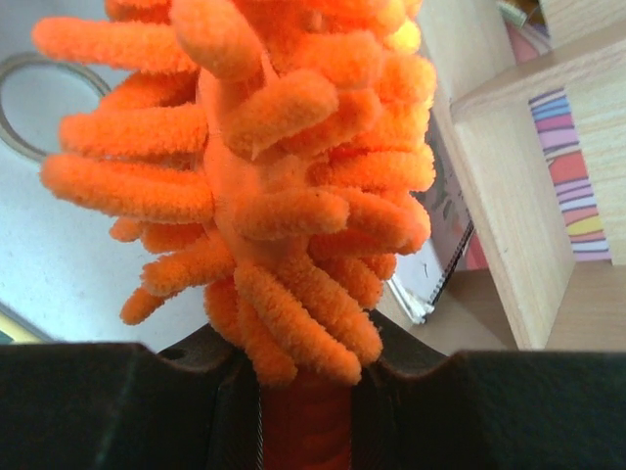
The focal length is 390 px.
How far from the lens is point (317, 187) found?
0.08m

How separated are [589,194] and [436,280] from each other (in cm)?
35.9

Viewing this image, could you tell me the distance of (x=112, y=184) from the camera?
2.84 inches

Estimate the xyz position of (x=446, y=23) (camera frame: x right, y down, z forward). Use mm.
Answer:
(86, -138, 245)

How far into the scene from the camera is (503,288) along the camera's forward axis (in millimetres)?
264

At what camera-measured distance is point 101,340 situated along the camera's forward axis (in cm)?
31.5

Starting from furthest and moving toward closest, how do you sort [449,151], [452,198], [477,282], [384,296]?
[452,198] → [477,282] → [384,296] → [449,151]

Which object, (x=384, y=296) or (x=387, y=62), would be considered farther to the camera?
(x=384, y=296)

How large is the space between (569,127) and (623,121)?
308mm

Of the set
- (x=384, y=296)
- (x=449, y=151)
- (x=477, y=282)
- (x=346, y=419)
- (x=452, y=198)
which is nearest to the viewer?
(x=346, y=419)

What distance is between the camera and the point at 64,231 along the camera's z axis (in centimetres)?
30.5

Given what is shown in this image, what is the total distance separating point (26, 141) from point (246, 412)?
1.048 ft

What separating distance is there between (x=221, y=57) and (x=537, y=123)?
641 mm

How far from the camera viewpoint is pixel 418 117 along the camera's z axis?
0.275 ft

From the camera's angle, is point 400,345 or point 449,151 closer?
point 400,345

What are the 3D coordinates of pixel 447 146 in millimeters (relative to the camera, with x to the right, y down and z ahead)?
(85, -58, 241)

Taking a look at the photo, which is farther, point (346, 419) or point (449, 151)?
point (449, 151)

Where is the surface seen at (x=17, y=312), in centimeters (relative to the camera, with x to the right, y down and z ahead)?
(-21.5, 5.3, 27.9)

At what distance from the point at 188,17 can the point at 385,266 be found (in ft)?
0.21

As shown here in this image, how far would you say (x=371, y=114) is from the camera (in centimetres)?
7.3

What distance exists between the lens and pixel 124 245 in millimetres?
335

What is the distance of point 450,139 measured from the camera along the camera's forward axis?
0.24 meters

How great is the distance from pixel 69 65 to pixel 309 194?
0.34 meters
